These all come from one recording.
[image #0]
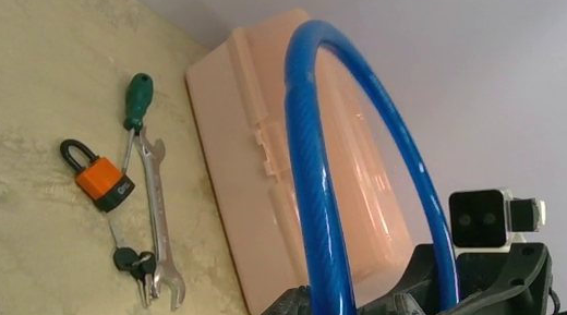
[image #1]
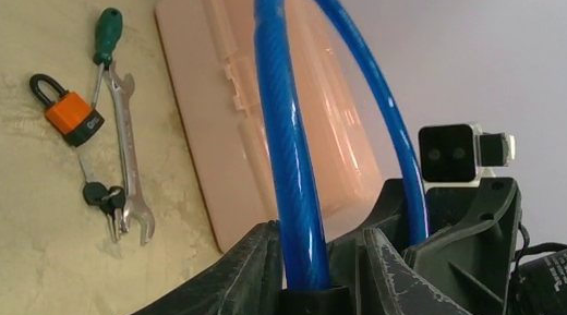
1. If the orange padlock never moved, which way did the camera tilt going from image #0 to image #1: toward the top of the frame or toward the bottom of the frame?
toward the bottom of the frame
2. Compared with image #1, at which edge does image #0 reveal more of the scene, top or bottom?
top
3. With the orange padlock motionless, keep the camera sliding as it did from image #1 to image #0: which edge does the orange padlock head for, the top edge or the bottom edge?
the bottom edge
